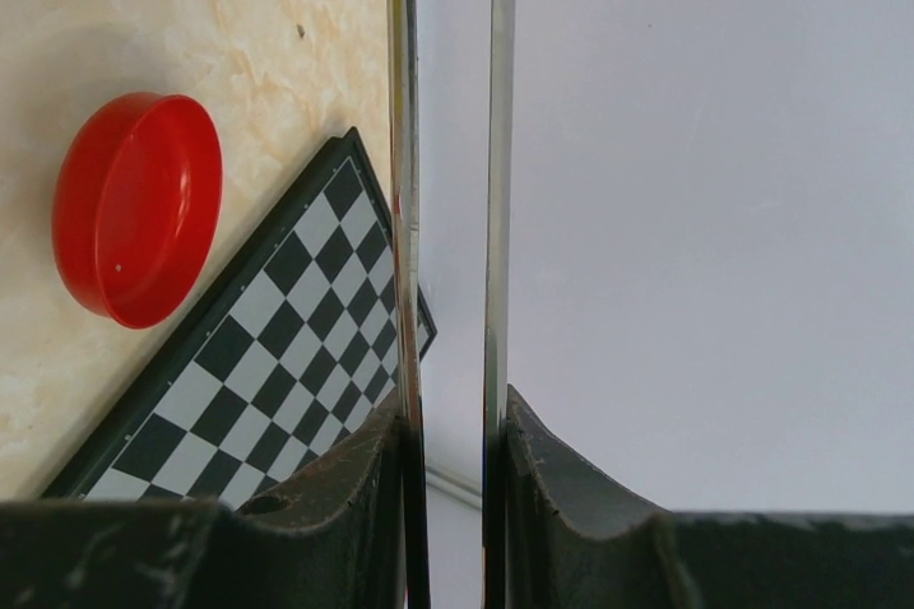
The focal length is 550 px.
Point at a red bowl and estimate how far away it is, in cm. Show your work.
Position in the image: (138, 194)
Edges: (117, 320), (154, 95)
Size in pixels = sqrt((154 - 117)**2 + (320 - 95)**2) = 228 px
Real size ~ 10.5 cm
Distance = focal length * real size / size in pixels = 550 * 10.5 / 228 = 25.3 cm
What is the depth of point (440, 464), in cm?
84.5
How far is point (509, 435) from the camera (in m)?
0.10
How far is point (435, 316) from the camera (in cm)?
65.3
